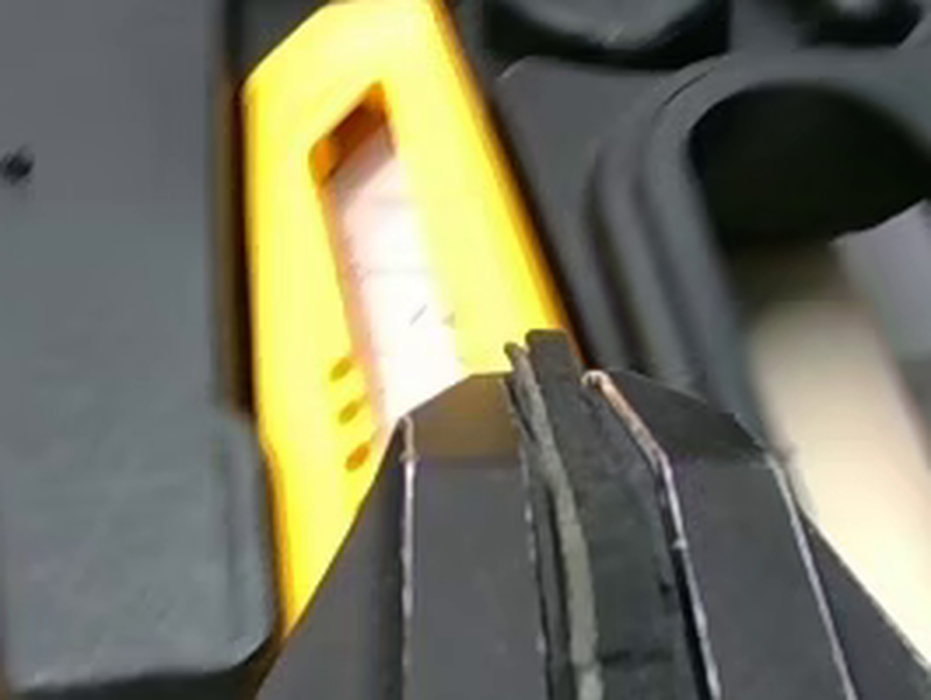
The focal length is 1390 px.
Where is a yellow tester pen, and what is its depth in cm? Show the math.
Location: (400, 274)
Edge pixels: (253, 319), (551, 281)
Span in the image = √((551 - 253)² + (319 - 281)²) = 300 px
Physical span ≈ 2.8 cm
Depth = focal length × physical span / span in the image = 1390 × 2.8 / 300 = 13.0 cm
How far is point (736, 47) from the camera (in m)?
0.17
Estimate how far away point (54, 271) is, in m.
0.13
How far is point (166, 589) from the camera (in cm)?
11.0
